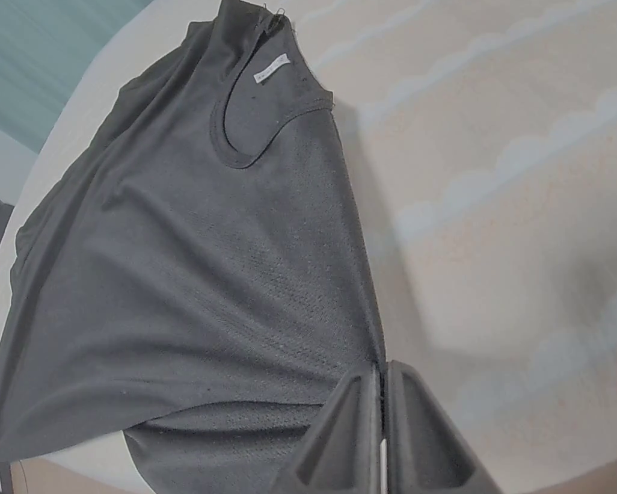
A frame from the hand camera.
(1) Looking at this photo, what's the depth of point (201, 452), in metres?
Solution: 0.138 metres.
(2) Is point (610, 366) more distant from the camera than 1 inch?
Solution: Yes.
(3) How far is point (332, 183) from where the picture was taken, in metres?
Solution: 0.142 metres.
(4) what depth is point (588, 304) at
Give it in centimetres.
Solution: 8.2 centimetres.
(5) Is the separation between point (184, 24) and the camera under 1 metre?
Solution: Yes.
